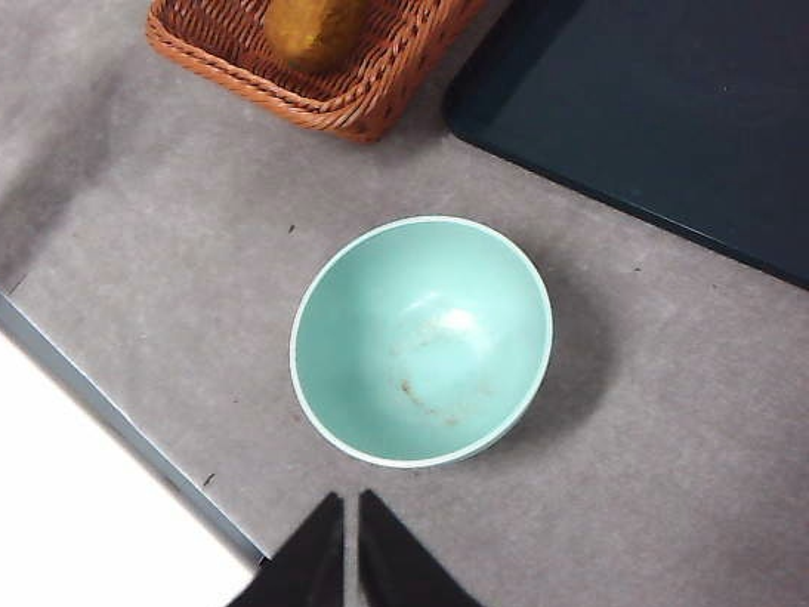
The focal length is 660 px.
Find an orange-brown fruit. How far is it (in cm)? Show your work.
Pixel: (314, 25)
Edges: (266, 36), (358, 36)
Apparent size = 358 - 266 = 92 px
True size ≈ 5.7 cm
Distance = focal length · true size / apparent size = 660 · 5.7 / 92 = 40.9 cm
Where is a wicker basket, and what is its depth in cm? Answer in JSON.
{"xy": [308, 80], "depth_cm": 43.7}
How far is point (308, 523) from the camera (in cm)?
10.8
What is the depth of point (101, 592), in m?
0.37
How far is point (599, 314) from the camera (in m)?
0.33
